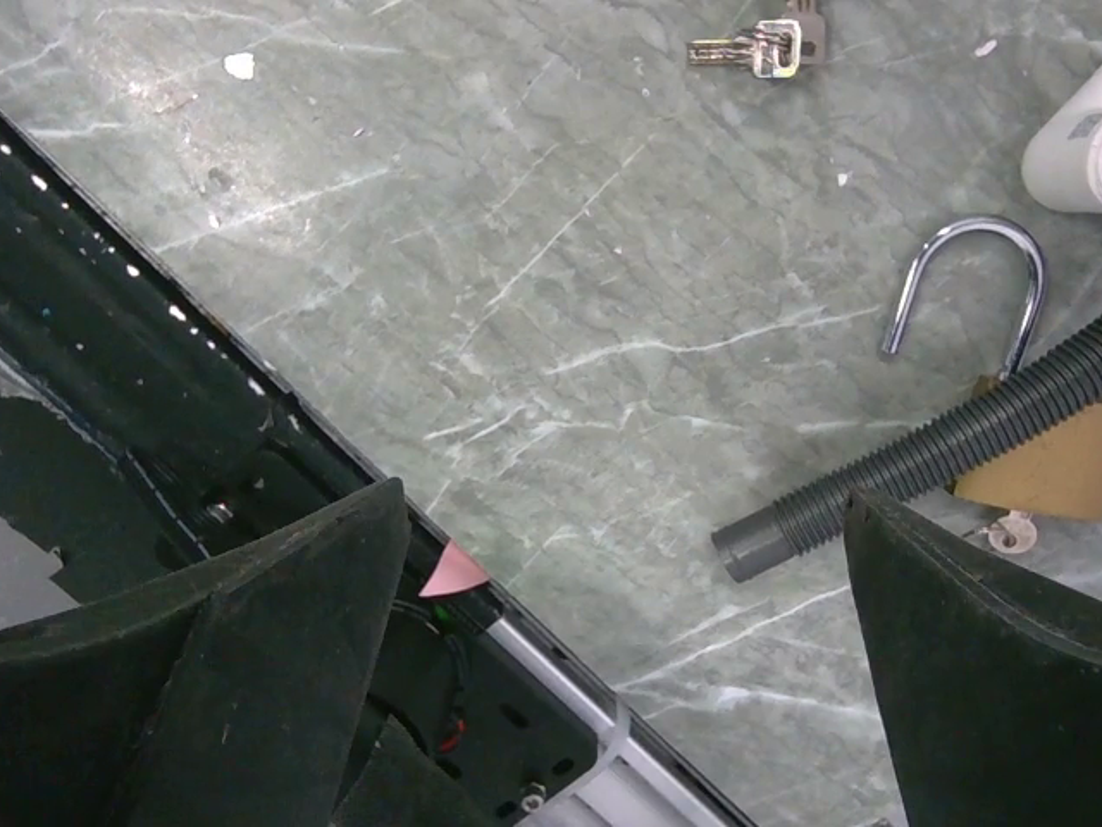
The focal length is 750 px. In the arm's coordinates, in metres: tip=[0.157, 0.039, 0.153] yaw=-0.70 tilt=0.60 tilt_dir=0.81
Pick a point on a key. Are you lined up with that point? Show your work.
Key: at (810, 47)
Spot straight below the gripper: (621, 355)
Offset right in the image ≈ 0.068 m
Offset up in the image ≈ 0.111 m
Image right, in the arm's axes = (cos(yaw), sin(yaw)) = (cos(-0.70), sin(-0.70)) = (0.765, -0.644)
Image up, in the arm's axes = (-sin(yaw), cos(yaw)) = (0.644, 0.765)
Move = offset right × image right + offset up × image up = 0.068 × (0.765, -0.644) + 0.111 × (0.644, 0.765) = (0.124, 0.041) m
Goal = tip + move = (0.157, 0.039) + (0.124, 0.041) = (0.281, 0.080) m
Distance to move = √(0.124² + 0.041²) = 0.131 m
Lined up (within 0.02 m)? 0.131 ≥ 0.02, so no
